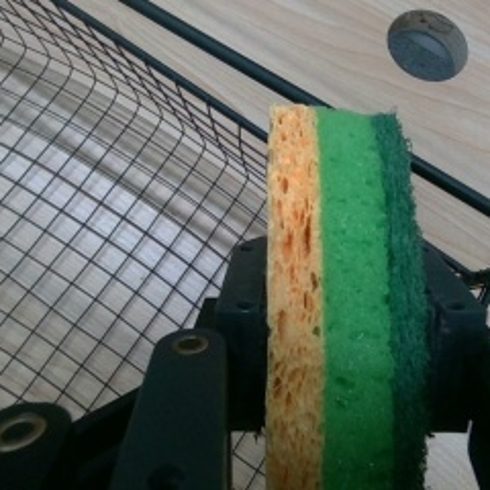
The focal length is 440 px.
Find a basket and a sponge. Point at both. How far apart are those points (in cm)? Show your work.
Basket: at (43, 256), depth ≈ 20.5 cm
Sponge: at (348, 413), depth ≈ 7.0 cm
Difference in the image plane ≈ 12.5 cm
Depth difference = 20.5 − 7.0 = 13.5 cm
Straight-line distance = √(difference in the image plane² + depth difference²) = √(12.5² + 13.5²) = 18.4 cm
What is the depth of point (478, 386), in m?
0.073
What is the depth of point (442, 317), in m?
0.078
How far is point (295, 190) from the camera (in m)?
0.079
